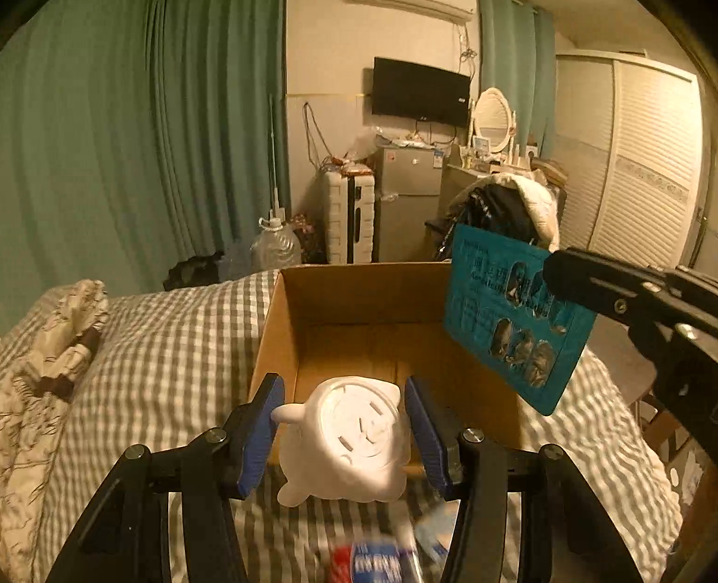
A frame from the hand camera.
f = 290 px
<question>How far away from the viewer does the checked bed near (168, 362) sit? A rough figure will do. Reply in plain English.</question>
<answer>The checked bed near (168, 362) sits about 27 centimeters away.</answer>
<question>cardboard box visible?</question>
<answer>yes</answer>
